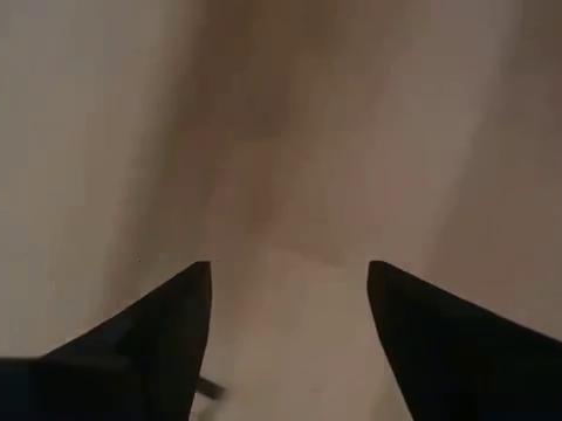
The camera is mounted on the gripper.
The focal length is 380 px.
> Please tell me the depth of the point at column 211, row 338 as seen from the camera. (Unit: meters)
Roughly 0.258 m.
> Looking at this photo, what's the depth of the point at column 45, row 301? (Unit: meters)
Maybe 0.299 m.
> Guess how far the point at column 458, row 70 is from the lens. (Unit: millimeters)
213 mm, roughly.
